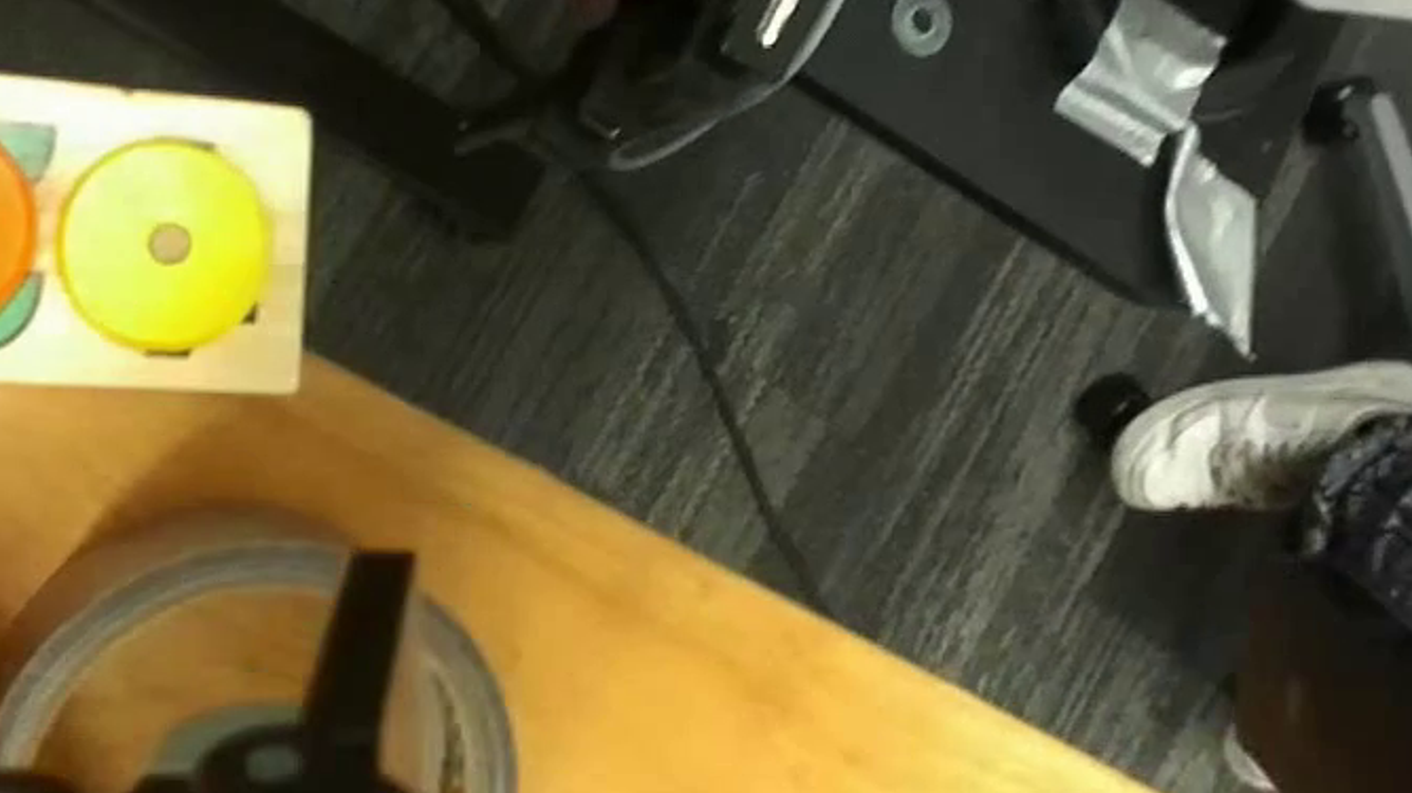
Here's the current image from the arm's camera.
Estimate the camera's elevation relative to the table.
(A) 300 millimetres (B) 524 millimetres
(A)
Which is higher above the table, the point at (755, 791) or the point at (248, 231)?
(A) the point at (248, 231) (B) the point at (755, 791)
(A)
